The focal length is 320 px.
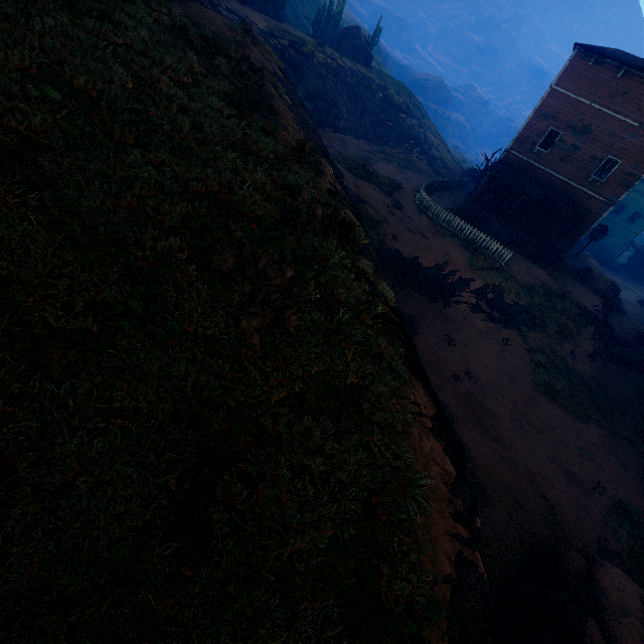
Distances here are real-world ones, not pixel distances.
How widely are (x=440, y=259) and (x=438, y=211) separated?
26.4 ft

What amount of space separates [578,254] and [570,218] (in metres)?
8.46

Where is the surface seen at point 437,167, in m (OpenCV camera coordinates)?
(13.69, -18.35, 38.25)

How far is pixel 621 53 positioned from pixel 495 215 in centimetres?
1085

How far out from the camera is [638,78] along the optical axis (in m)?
18.9

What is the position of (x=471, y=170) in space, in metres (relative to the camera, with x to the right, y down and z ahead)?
(18.91, -19.17, 40.75)

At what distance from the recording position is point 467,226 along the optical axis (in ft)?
71.2

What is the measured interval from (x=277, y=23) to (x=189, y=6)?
2244 centimetres

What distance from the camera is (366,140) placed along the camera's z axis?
33906 mm

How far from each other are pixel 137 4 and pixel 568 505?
2006 cm

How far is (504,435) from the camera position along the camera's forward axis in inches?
489

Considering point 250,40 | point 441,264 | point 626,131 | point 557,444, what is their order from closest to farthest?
point 557,444 → point 250,40 → point 441,264 → point 626,131

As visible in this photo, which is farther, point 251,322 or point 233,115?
point 233,115

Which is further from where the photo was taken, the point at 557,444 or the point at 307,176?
the point at 557,444

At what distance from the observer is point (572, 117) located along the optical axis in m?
21.0

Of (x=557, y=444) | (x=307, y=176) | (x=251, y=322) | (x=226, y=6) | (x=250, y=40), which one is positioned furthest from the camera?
(x=226, y=6)

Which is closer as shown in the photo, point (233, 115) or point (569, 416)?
point (233, 115)

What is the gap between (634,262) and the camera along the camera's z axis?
47750 millimetres

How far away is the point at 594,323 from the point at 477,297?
9.75 meters

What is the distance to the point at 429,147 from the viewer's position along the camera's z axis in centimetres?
3894

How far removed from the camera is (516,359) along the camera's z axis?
55.5 ft

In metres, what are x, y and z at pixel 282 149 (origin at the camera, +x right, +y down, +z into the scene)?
(-1.03, -4.48, 8.36)

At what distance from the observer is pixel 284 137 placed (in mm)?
9273
